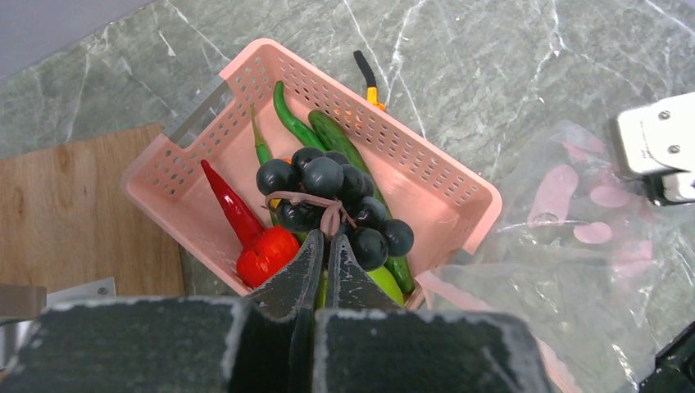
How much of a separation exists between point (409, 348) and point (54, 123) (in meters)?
0.56

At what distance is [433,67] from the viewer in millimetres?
449

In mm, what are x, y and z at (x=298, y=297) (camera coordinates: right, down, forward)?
(-11, 23, 80)

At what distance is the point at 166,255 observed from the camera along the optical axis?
1.234 feet

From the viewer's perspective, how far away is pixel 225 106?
1.248 feet

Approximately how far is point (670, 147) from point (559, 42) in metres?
0.33

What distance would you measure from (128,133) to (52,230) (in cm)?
13.3

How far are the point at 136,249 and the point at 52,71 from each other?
0.926 feet

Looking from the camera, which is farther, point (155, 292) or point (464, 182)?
point (155, 292)

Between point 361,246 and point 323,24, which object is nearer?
point 361,246

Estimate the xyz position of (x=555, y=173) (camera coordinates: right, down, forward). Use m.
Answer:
(0.236, -0.028, 0.397)

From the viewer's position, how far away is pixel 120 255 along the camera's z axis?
376 millimetres

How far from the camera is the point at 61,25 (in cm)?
44.7

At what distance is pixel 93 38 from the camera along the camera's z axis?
470mm

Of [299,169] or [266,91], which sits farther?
[266,91]

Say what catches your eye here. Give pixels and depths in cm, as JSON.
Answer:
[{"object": "basket", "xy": [425, 164], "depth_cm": 35.8}, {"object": "red pepper", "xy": [247, 229], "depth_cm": 36.9}, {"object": "wooden board", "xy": [74, 213], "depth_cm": 39.0}]

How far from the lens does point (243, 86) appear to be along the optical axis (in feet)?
1.24

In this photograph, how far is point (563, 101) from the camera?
17.05 inches
